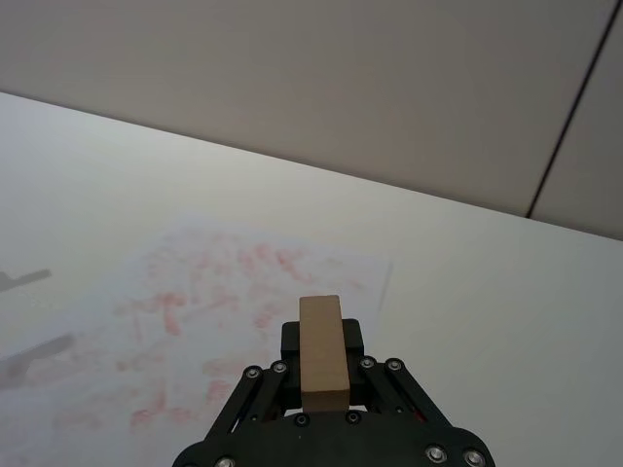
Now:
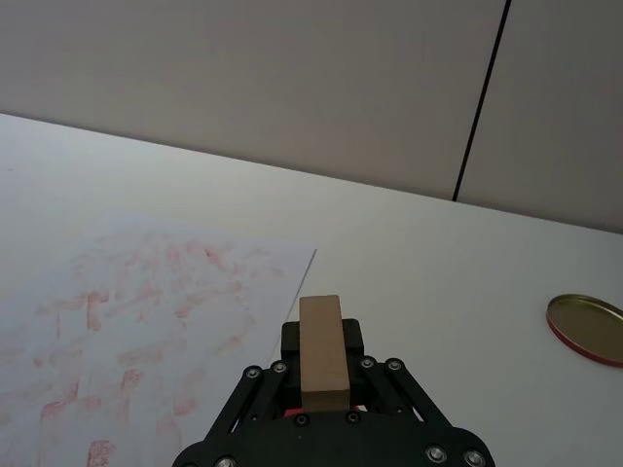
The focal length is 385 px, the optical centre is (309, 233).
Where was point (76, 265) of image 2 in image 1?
[148, 265]
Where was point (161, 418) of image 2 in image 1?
hidden
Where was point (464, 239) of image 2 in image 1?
[547, 260]
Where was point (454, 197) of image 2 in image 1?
[528, 213]
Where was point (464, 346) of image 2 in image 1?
[565, 378]
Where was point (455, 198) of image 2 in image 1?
[529, 215]
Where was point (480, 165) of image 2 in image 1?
[562, 183]
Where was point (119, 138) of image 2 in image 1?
[176, 137]
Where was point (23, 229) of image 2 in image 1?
[93, 224]
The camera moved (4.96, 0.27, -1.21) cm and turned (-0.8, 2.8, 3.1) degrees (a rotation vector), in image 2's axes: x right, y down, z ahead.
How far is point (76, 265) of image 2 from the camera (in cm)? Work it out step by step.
Match in image 1: (148, 265)
Lens distortion: small
Corrected for the turn = (148, 265) rotated by (0.8, -2.8, -3.1) degrees = (128, 270)
Shift in x = 128 - 76 = 52 px
Pixels from centre = 128 - 309 = -181 px
Depth = (focal length · move right - pixels from centre · move ahead) / shift = (385 · 4.96 - (-181) · (-1.21)) / 52 = (1909.6 - 219.01) / 52 = 1690.59 / 52 = 32.5 cm
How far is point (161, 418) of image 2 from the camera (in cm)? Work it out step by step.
Match in image 1: hidden, so can't triangulate
Depth by eye ≈ 21.5 cm
